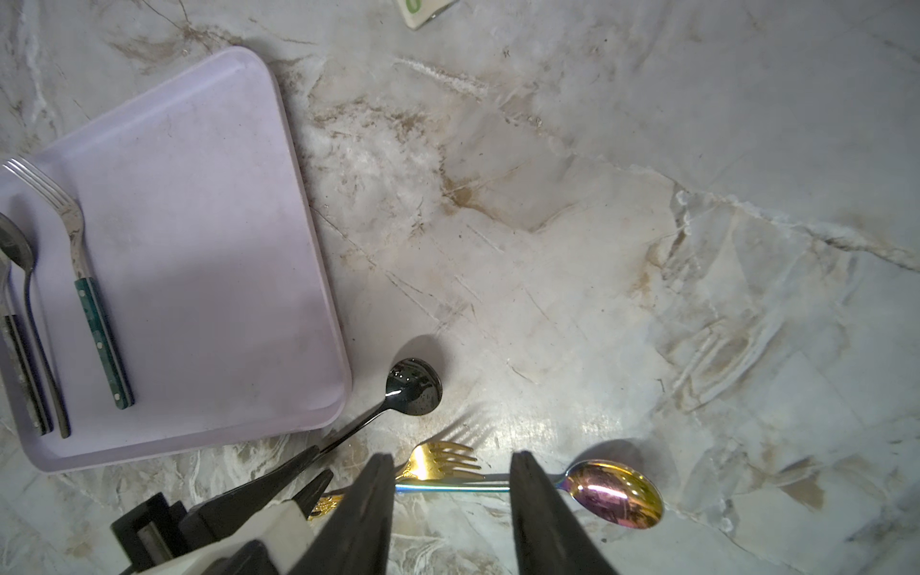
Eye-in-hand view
If this image were projected onto a thin translucent screen, which side of the rainbow-coloured spoon at pixel (616, 492) would the gold fork at pixel (437, 463) seem to be on, right or left, to someone standing behind the screen?
1. right 2. left
1. right
Which of the rainbow-coloured spoon at pixel (616, 492) or the gold fork at pixel (437, 463) would a right-to-left scan of the image pass over first?
1. the gold fork 2. the rainbow-coloured spoon
2. the rainbow-coloured spoon
